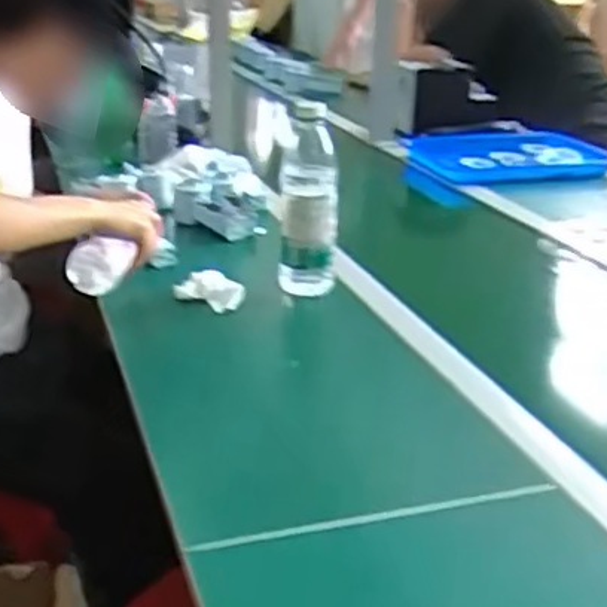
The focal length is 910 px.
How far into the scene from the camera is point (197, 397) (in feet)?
3.42

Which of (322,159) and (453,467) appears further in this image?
(322,159)

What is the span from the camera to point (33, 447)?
1.20 metres

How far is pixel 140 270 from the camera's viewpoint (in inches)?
46.50

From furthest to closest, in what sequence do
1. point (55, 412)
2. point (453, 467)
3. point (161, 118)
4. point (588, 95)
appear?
point (588, 95), point (161, 118), point (55, 412), point (453, 467)

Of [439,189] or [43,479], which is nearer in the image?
[43,479]

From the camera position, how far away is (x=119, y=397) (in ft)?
3.77

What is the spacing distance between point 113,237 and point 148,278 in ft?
0.33

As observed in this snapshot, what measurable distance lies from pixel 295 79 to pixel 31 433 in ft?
6.23

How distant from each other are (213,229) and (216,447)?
44.9cm

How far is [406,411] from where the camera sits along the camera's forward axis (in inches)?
37.91

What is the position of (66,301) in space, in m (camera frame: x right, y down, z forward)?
(-0.476, -0.004, 1.786)

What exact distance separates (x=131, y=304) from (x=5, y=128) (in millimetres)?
436

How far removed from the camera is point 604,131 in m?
2.60

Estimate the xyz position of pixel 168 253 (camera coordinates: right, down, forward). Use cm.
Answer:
(-18.3, -6.8, 122.3)

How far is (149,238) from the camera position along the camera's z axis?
1.11 m

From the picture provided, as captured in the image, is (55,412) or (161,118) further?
(161,118)

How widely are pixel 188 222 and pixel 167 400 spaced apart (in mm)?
433

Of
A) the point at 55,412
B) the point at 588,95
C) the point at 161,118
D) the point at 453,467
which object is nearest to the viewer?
the point at 453,467

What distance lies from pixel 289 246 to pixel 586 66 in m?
1.94

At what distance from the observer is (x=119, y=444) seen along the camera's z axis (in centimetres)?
116.5

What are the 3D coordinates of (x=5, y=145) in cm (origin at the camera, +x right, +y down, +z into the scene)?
(-45.6, -24.3, 134.9)

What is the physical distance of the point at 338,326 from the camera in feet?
3.49
